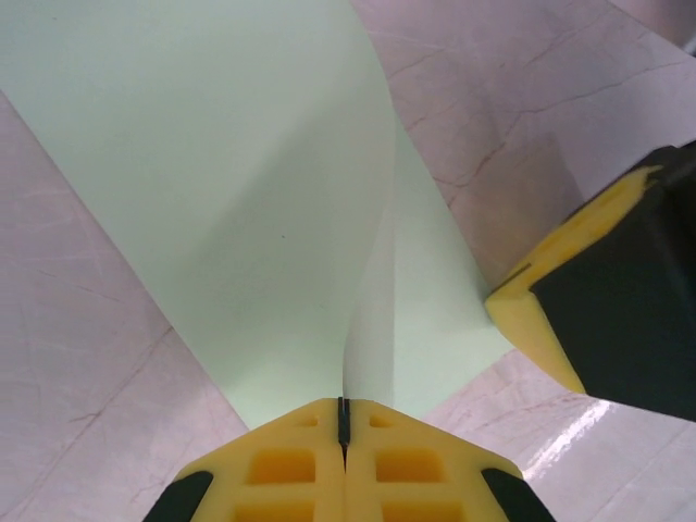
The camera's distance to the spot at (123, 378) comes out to 13 cm.
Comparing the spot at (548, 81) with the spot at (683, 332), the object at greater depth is the spot at (548, 81).
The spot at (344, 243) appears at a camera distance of 14 cm.
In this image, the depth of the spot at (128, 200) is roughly 12 cm.
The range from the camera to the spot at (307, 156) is 13 cm.
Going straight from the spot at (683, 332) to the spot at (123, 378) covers 15 cm.
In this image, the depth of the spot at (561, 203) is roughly 16 cm.
